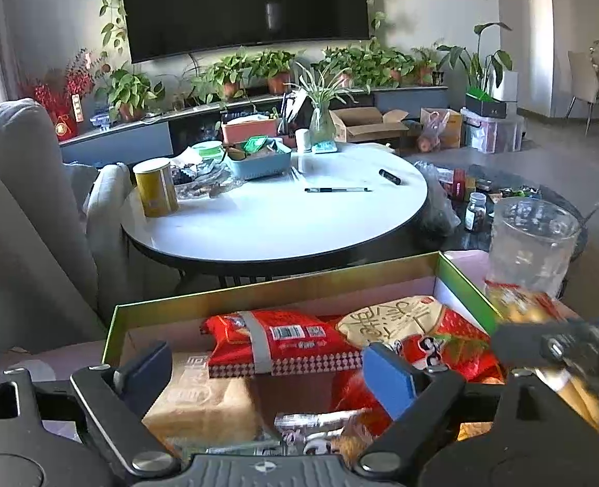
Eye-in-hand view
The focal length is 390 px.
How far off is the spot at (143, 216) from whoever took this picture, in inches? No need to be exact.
32in

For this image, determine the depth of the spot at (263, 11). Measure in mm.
2077mm

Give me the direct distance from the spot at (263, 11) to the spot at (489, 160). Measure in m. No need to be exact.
1.69m

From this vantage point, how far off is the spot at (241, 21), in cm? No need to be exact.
206cm

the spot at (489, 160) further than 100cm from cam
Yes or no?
yes

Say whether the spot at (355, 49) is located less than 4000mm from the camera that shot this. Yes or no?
yes

